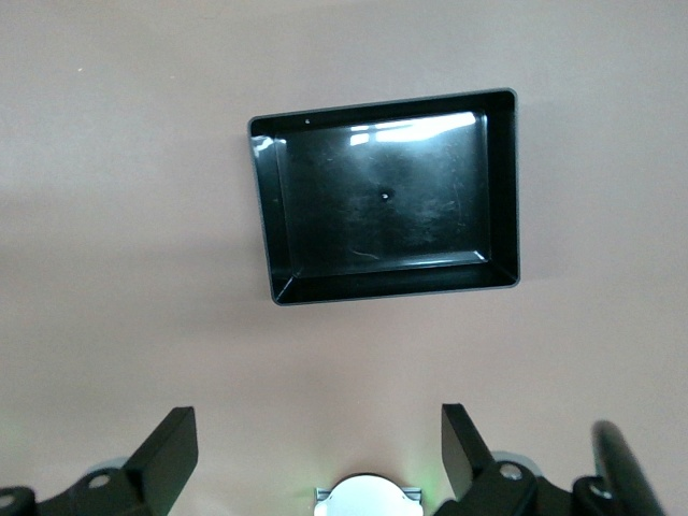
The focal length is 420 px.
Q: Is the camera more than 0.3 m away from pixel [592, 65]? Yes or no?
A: yes
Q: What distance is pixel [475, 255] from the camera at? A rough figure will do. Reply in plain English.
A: In this image, the depth of pixel [475, 255] is roughly 0.62 m.
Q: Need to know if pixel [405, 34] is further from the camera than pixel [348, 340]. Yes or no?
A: no
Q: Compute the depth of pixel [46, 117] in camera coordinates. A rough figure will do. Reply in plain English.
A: The distance from the camera to pixel [46, 117] comes out to 0.62 m.
